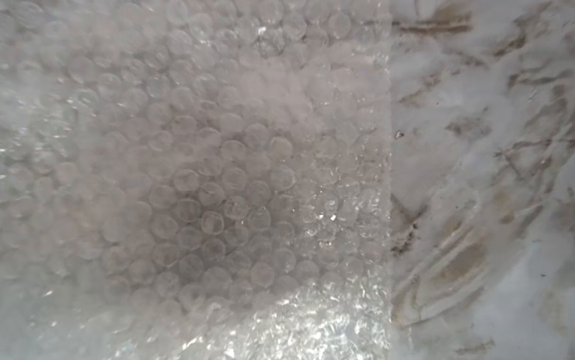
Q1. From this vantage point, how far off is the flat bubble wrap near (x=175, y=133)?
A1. About 0.146 metres.

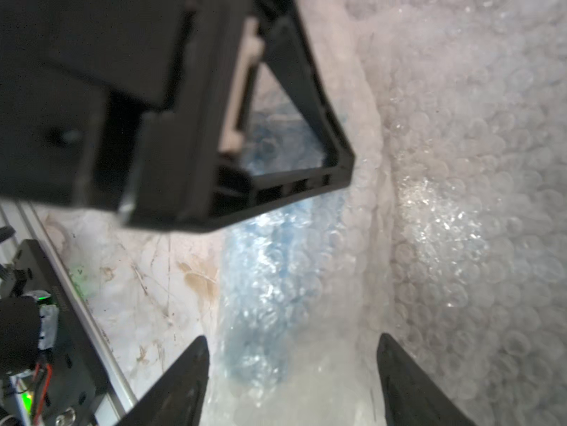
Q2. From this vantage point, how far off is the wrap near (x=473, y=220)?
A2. About 0.113 metres.

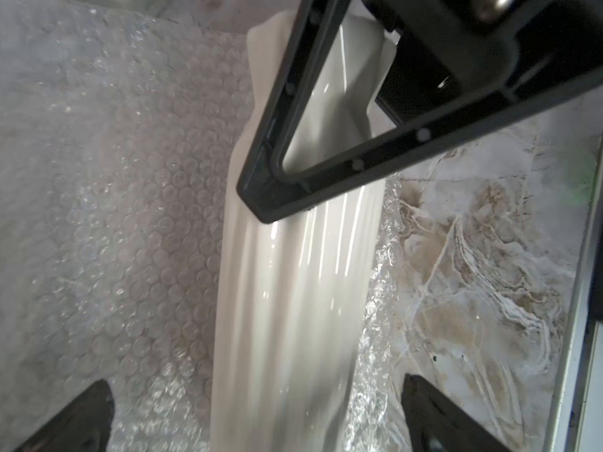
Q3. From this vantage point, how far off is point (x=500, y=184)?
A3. About 0.245 metres.

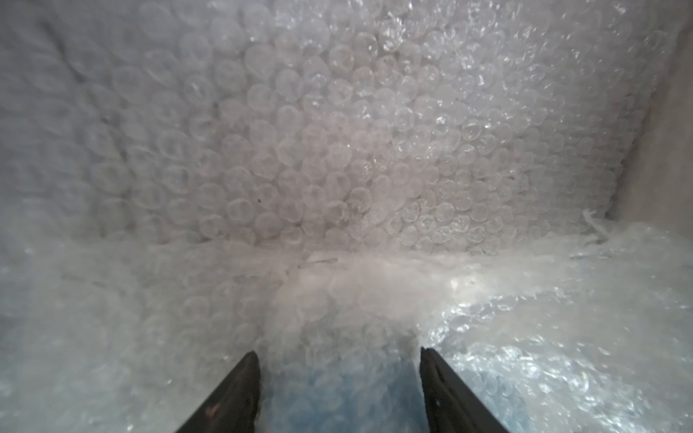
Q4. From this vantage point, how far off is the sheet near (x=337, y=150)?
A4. About 0.094 metres.

